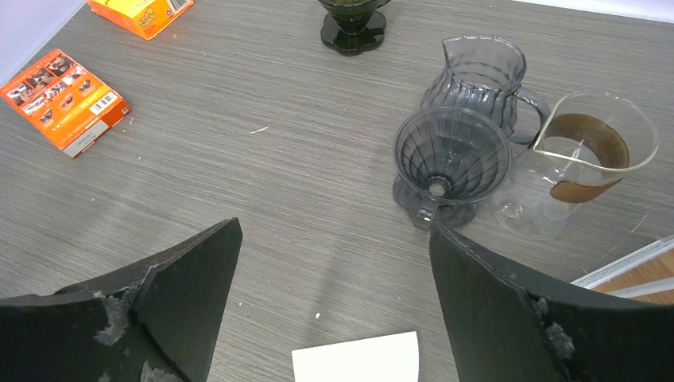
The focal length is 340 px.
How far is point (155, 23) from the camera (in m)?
0.54
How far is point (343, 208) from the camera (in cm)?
38.5
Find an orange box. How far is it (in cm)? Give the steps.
Pixel: (57, 95)
Opposite edges: (38, 129), (89, 72)
Size in pixels = √((89 - 38)² + (129 - 72)²) = 76 px
Physical size ≈ 10.2 cm
Distance = focal length · physical size / size in pixels = 340 · 10.2 / 76 = 45.6 cm
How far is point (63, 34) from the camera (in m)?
0.57
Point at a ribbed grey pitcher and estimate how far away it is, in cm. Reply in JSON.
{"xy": [478, 81], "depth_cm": 35.4}
